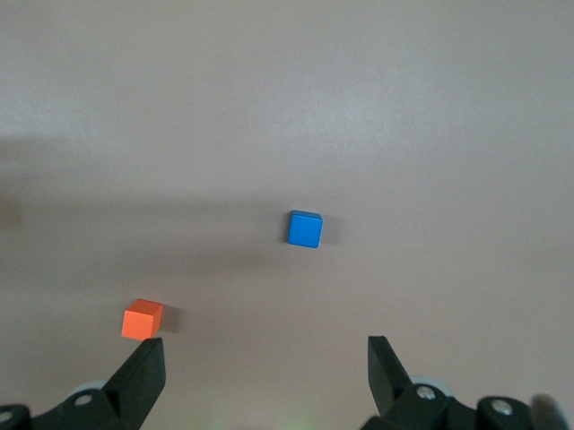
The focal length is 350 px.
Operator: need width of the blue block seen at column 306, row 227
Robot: Approx. 5.0 cm
